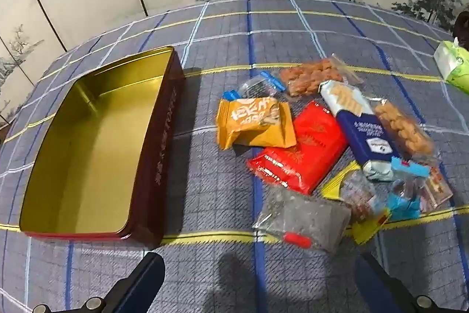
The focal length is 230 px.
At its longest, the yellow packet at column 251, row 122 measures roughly 6.9 cm.
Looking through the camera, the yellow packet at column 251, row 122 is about 19.2 cm away.
